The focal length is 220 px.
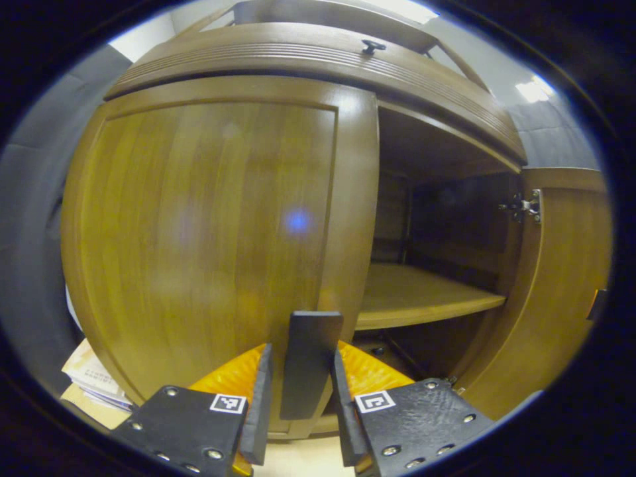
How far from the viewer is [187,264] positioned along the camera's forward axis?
0.335 feet

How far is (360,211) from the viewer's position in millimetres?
119

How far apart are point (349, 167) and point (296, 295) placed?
9.0cm

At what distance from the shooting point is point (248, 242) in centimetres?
11.2

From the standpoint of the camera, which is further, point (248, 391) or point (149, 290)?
point (149, 290)

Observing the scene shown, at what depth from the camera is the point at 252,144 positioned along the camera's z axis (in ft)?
0.34

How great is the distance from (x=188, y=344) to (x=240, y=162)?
0.459 feet

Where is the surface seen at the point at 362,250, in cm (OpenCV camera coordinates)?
(2.6, 0.8, 12.1)

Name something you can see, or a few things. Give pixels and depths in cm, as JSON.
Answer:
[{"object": "dark handle", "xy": [307, 361], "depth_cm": 10.4}]

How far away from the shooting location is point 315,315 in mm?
102

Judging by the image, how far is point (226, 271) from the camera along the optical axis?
109mm

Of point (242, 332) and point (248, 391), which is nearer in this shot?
point (248, 391)

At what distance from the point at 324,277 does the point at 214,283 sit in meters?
0.06

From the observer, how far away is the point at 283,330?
0.396 feet

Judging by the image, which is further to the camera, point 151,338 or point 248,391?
point 151,338

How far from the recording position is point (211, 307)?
0.11m

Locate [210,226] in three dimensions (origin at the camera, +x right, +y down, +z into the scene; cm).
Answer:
(-6.0, -0.8, 10.7)
